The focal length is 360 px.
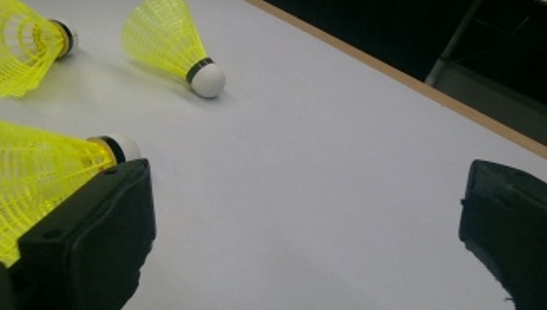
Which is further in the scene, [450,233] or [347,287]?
[450,233]

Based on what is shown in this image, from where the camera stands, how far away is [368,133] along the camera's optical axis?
312 millimetres

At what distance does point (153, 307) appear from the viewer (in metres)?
0.152

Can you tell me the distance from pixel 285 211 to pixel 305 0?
1457mm

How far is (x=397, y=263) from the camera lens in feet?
0.678

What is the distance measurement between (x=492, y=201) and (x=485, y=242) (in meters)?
0.010

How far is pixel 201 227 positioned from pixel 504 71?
1713 mm

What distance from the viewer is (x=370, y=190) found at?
0.253 metres

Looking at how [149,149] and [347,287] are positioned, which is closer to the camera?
[347,287]

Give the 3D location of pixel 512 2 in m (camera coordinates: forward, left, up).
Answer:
(0.960, -0.641, 0.408)

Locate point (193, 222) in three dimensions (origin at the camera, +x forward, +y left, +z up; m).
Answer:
(0.192, 0.042, -0.035)

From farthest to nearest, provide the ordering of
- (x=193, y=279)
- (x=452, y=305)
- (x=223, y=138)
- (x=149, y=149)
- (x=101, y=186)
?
(x=223, y=138) > (x=149, y=149) > (x=452, y=305) > (x=193, y=279) > (x=101, y=186)

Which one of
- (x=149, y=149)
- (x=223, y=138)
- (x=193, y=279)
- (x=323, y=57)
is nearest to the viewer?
(x=193, y=279)

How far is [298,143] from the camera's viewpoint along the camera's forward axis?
27.4 cm

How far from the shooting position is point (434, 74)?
156.7 centimetres

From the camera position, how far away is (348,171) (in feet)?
0.861

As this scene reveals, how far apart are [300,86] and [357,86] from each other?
2.83 inches

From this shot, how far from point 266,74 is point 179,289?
234 millimetres

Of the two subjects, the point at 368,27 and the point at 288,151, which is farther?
the point at 368,27

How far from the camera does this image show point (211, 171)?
22.5 cm

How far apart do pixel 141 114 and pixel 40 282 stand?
20.4 centimetres

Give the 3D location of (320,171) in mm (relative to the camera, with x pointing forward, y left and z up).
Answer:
(254, -33, -12)

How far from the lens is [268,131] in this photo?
0.275 metres
